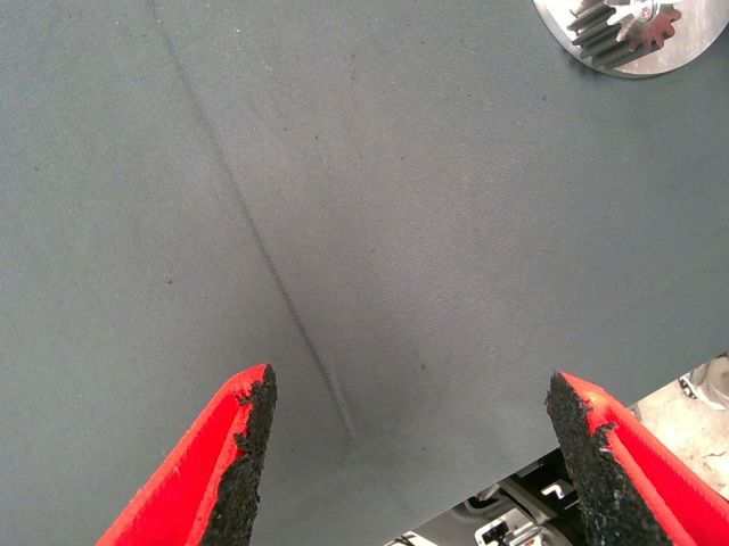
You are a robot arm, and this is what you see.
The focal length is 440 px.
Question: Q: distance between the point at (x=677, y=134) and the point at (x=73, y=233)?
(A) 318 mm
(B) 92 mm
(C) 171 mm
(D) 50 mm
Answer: A

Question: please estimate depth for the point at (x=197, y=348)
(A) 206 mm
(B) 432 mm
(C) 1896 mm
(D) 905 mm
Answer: A

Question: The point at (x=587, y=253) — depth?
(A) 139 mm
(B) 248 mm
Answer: B

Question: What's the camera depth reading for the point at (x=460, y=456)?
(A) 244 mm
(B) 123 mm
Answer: A

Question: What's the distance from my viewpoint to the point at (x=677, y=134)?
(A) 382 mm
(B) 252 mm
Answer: B

